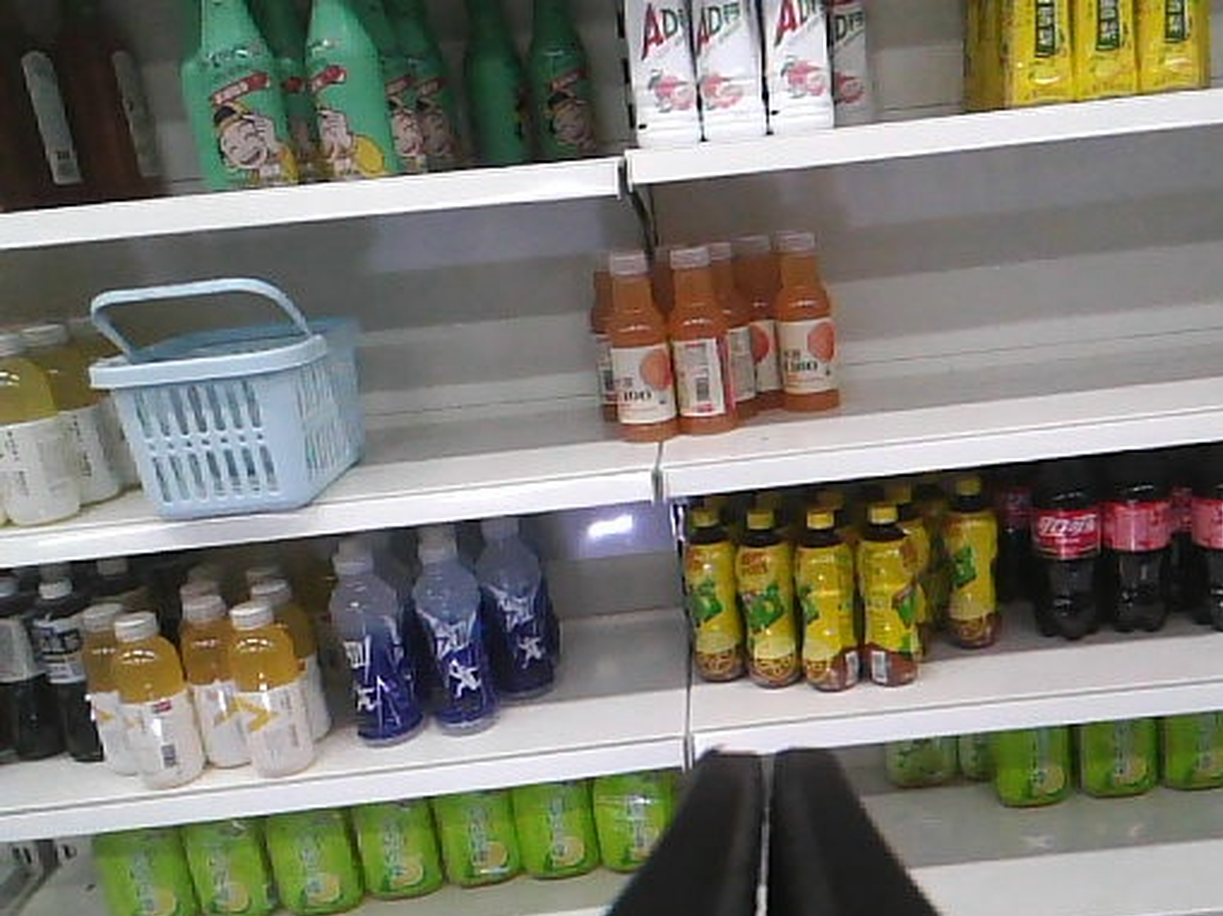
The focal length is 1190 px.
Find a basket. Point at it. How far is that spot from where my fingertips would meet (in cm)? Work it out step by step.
Where the fingertips would meet: at (764, 837), depth ≈ 12.0 cm
Basket: at (227, 412), depth ≈ 110.3 cm
Forward = object depth − fingertip depth = 110.3 − 12.0 = 98.3 cm
Right of the fingertips ≈ -49.3 cm
Down from the fingertips ≈ -14.8 cm
Distance = √(forward² + right² + down²) = √(98.3² + (-49.3)² + (-14.8)²) = 111.0 cm
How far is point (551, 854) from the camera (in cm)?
143.3
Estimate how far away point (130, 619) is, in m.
1.23
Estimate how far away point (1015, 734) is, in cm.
129.5
